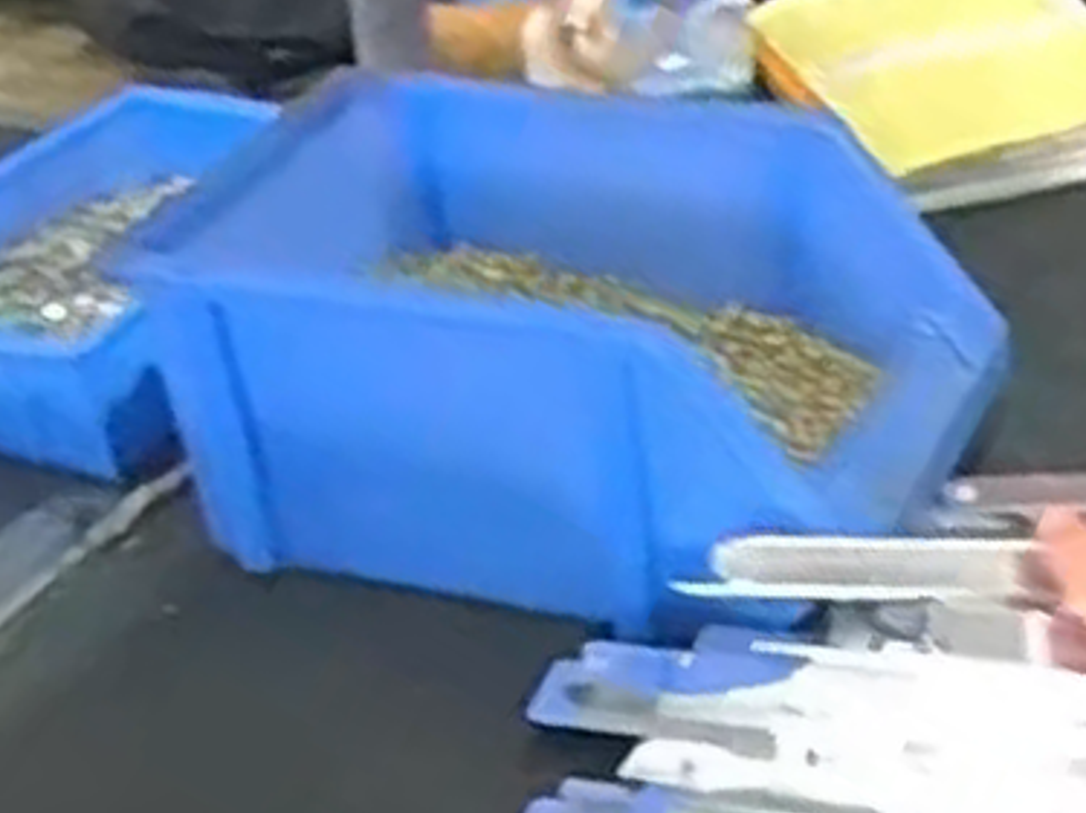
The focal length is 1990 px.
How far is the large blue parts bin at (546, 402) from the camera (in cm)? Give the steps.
Edge pixels: (130, 273), (1008, 352)
Physical size ≈ 28.5 cm
Size in pixels = √((1008 − 130)² + (352 − 273)²) = 882 px
Distance = focal length × physical size ÷ size in pixels = 1990 × 28.5 ÷ 882 = 64.3 cm
